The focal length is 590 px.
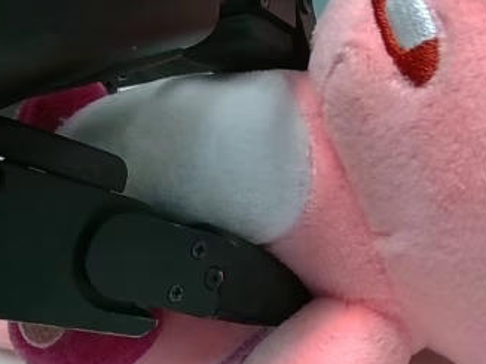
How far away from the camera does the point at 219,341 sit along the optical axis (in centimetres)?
11.8

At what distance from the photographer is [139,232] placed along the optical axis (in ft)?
0.312

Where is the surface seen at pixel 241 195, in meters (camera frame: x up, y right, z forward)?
(-0.002, 0.000, 0.105)

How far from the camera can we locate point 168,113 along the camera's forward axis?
4.56 inches

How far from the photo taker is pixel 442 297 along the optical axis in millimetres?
102

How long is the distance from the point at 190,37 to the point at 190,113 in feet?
0.099

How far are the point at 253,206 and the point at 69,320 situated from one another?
36 millimetres

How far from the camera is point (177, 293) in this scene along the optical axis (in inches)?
3.95

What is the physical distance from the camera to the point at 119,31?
0.074 m

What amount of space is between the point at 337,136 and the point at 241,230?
24 mm

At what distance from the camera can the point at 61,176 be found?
0.303ft

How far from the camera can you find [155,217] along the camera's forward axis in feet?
0.318

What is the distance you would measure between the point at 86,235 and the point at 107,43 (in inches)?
1.27

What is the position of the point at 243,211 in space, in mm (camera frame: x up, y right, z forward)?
(-5, 0, 106)

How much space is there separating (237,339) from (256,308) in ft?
0.044

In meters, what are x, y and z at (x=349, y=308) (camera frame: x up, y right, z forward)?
(-0.024, 0.020, 0.110)

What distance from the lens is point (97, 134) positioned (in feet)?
0.387
